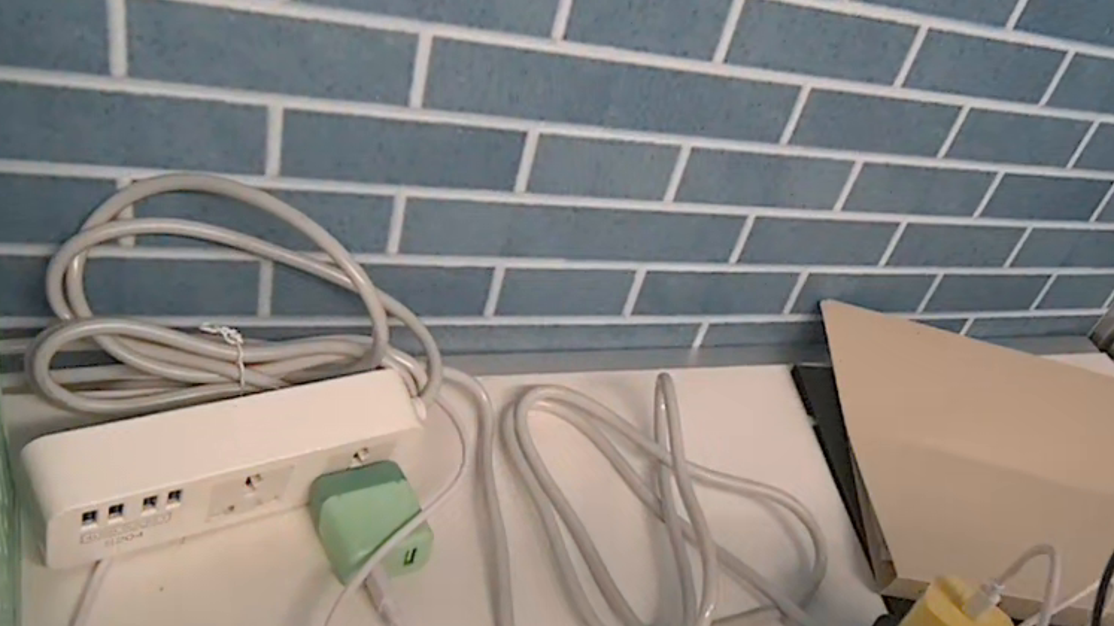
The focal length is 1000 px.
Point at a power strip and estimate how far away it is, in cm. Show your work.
Pixel: (154, 477)
Opposite edges: (211, 401), (240, 523)
Apparent size = sqrt((240 - 211)^2 + (523 - 401)^2) = 125 px
Physical size ≈ 5.3 cm
Depth = focal length * physical size / apparent size = 1000 * 5.3 / 125 = 42.4 cm
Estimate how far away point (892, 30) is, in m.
0.555
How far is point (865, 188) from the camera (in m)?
0.637
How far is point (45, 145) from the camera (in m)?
0.428
